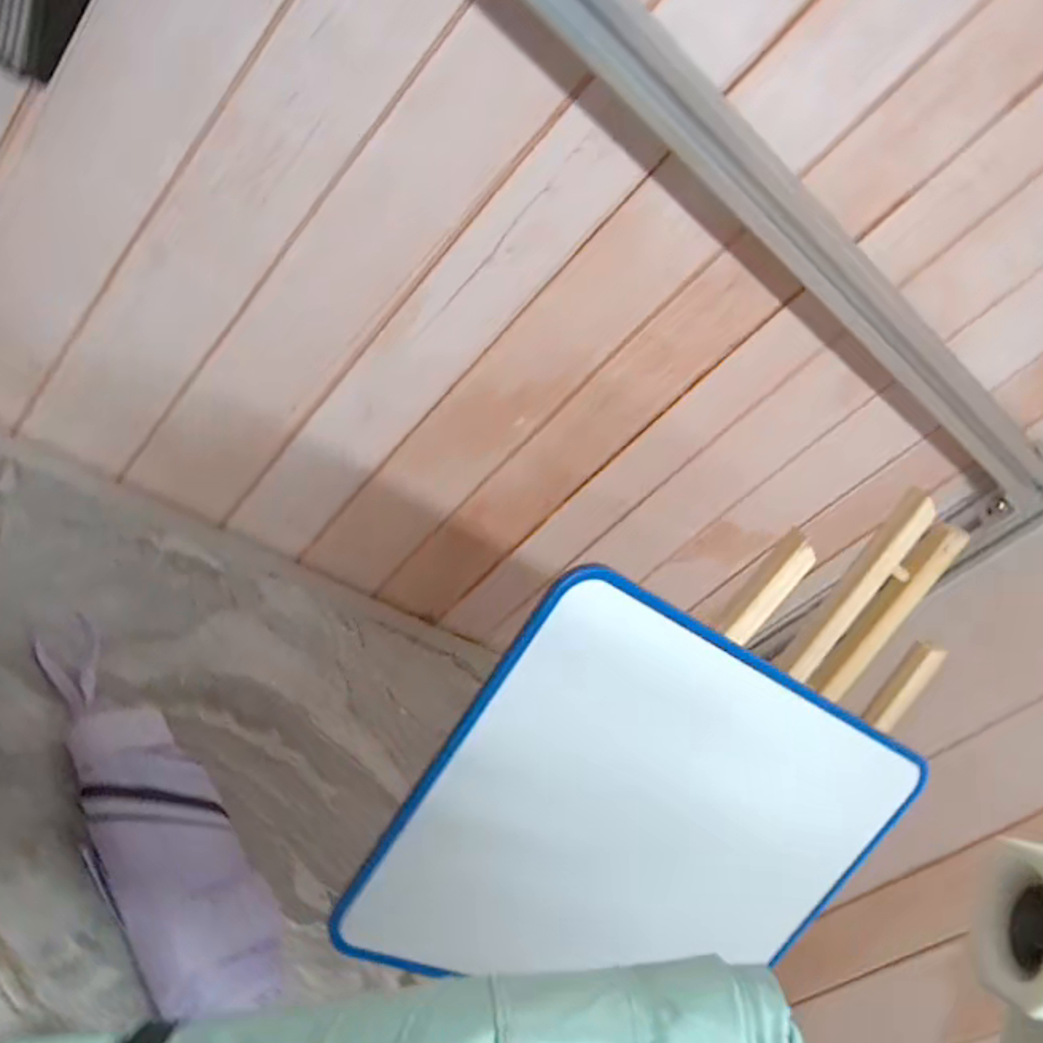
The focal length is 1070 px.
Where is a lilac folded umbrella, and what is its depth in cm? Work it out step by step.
Location: (172, 870)
Endpoints: (83, 854), (219, 792)
Span in the image = √((219 − 83)² + (854 − 792)²) = 149 px
Real span ≈ 7.0 cm
Distance = focal length × real span ÷ span in the image = 1070 × 7.0 ÷ 149 = 50.3 cm
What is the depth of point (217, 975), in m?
0.498
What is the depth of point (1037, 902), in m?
0.229
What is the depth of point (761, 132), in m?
0.587
